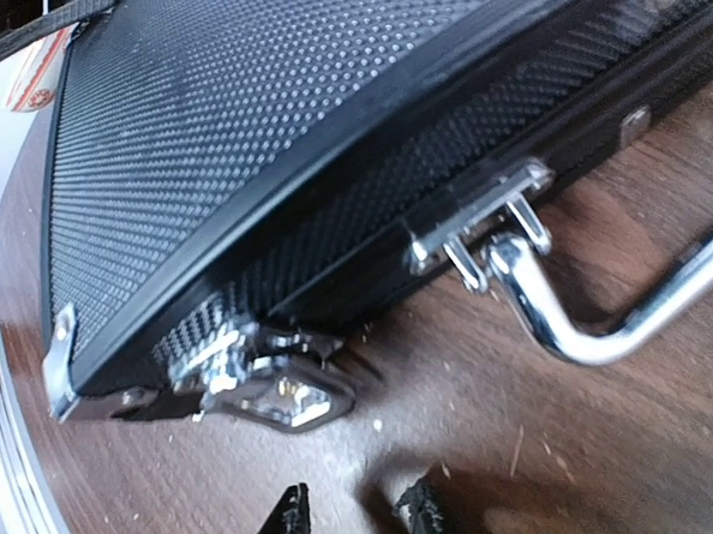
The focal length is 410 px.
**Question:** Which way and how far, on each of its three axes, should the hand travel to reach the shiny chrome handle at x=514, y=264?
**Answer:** right by 28 mm / up by 62 mm / forward by 5 mm

